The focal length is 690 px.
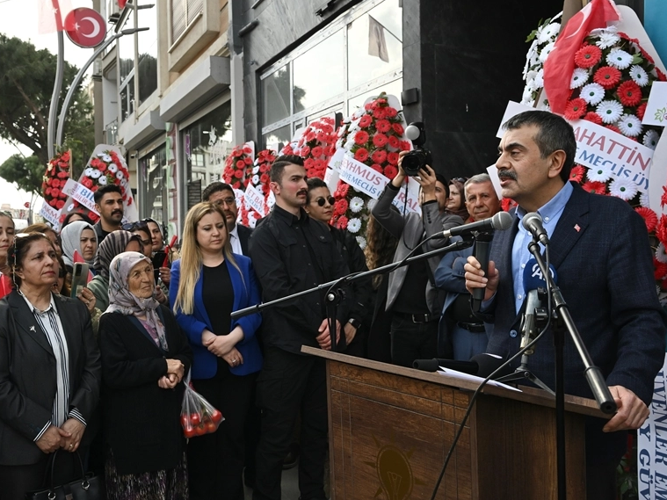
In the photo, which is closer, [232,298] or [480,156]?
[232,298]

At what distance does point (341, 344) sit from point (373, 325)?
0.35 m

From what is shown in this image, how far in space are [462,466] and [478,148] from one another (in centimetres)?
589

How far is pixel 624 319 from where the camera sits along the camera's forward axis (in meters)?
2.49

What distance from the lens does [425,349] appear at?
4771mm

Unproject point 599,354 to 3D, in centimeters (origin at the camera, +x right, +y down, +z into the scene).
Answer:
(96, 38, 254)

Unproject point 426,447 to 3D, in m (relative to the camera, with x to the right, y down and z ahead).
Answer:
(0.30, 0.63, 2.21)

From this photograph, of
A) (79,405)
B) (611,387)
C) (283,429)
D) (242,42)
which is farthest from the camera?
(242,42)

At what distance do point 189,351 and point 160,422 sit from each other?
48cm

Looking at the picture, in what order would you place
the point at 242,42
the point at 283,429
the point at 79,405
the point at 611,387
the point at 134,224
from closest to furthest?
the point at 611,387 → the point at 79,405 → the point at 283,429 → the point at 134,224 → the point at 242,42

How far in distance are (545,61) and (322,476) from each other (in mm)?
3011

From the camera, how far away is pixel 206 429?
4.02 m

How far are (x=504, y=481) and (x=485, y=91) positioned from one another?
241 inches

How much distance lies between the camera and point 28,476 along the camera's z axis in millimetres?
3417

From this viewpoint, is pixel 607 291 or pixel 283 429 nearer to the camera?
pixel 607 291

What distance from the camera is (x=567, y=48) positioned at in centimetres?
390

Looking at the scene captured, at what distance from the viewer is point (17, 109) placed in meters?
27.3

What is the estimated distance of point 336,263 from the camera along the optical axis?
470 centimetres

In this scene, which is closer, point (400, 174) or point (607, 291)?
point (607, 291)

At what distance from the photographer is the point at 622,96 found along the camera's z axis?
12.0 ft

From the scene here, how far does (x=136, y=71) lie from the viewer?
23125 mm

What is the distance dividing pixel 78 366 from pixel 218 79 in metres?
10.7

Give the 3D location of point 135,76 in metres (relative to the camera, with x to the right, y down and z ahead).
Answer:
(-6.79, -5.97, 23.28)
